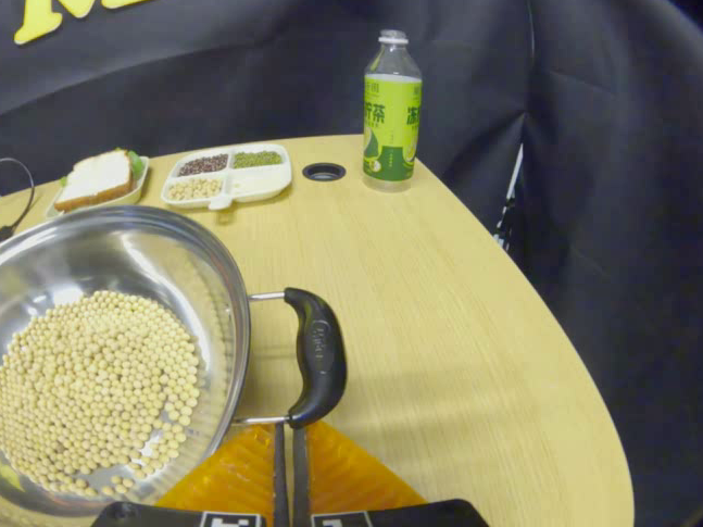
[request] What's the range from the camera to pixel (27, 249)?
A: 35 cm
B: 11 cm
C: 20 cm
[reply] C
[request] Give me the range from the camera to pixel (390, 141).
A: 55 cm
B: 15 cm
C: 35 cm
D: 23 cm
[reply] C
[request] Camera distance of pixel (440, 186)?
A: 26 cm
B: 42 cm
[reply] B
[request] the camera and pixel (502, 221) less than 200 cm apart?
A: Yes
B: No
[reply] A
